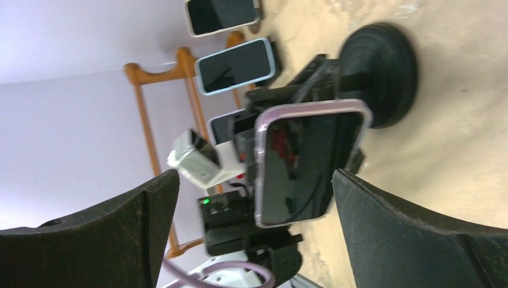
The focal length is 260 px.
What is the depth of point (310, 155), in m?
0.190
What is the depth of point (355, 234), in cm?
11.7
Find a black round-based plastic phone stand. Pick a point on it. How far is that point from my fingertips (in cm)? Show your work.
Where the fingertips would meet: at (256, 174), depth ≈ 15.0 cm
Black round-based plastic phone stand: at (376, 55), depth ≈ 26.1 cm
Forward = object depth - fingertip depth = 26.1 - 15.0 = 11.1 cm
Right of the fingertips ≈ 12.0 cm
Down from the fingertips ≈ -10.9 cm
Total distance = √(forward² + right² + down²) = √(11.1² + 12.0² + (-10.9)²) = 19.6 cm
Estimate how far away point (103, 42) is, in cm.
66.7
